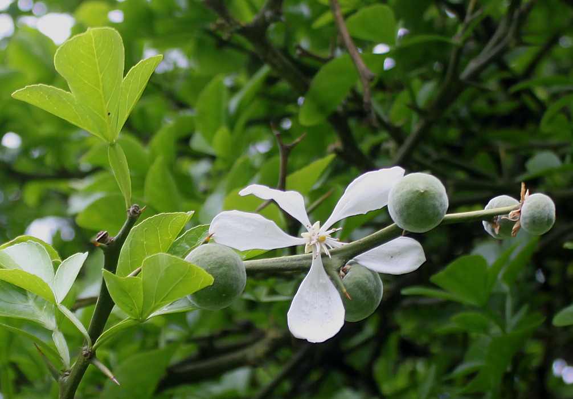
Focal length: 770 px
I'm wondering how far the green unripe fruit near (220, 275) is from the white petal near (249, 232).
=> 0.7 inches
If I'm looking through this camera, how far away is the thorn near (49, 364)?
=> 8.0 inches
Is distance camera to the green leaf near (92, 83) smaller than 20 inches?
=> Yes
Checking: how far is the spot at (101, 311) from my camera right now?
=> 7.6 inches
